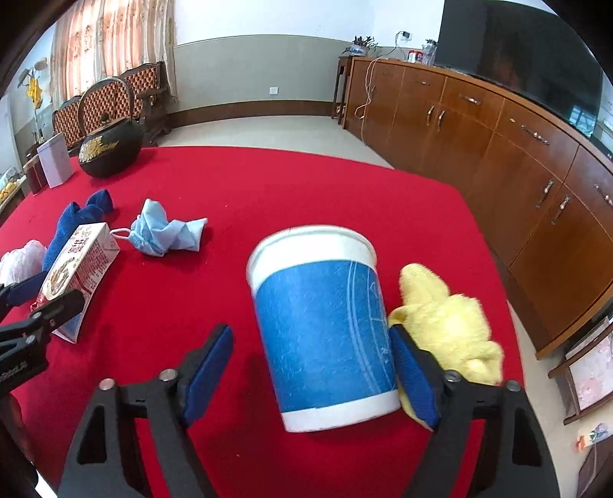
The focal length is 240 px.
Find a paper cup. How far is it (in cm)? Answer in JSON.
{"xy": [316, 289], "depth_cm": 9.0}
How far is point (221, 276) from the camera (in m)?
0.170
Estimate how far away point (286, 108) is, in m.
2.142
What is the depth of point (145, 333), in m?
0.130
